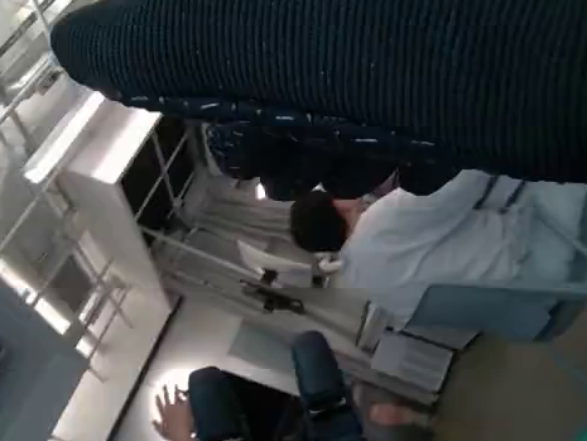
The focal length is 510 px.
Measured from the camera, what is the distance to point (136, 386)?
13.298 feet

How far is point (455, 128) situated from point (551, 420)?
2337 millimetres

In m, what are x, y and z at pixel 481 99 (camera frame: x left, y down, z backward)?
(-0.031, -0.020, -0.086)

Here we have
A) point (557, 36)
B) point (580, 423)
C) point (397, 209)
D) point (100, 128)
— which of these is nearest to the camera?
point (557, 36)

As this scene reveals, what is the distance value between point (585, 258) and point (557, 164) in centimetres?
129.3

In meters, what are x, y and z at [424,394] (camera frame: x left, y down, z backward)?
(-0.931, 1.236, -3.544)

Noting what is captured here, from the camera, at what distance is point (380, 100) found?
0.091 metres

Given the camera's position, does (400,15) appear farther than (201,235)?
No

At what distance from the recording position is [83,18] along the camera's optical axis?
0.104m

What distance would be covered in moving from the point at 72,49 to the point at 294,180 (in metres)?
0.063

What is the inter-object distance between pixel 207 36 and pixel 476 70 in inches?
1.85

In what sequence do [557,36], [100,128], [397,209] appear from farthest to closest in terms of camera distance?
[100,128] > [397,209] > [557,36]

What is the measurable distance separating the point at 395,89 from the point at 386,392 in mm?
3859

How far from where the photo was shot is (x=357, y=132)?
9.5 centimetres

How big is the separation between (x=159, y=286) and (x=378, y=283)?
10.390ft

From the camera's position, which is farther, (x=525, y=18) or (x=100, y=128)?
(x=100, y=128)

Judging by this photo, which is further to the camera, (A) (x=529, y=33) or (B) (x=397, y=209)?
(B) (x=397, y=209)

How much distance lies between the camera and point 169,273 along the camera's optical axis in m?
4.268

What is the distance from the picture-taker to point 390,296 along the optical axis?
4.249 feet

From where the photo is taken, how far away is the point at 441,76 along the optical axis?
8.7 centimetres

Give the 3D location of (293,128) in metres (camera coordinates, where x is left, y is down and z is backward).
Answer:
(0.000, -0.018, -0.099)

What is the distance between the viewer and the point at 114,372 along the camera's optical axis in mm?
4078

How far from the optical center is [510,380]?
2.512 metres
